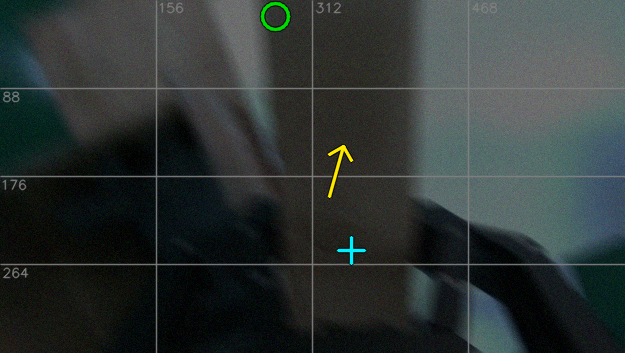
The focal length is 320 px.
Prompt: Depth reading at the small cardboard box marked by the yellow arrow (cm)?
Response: 11.5 cm

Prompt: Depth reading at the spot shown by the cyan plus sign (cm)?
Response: 12.4 cm

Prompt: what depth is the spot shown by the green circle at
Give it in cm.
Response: 10.7 cm

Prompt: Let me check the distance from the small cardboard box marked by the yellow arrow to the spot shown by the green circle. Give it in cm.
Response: 5.0 cm

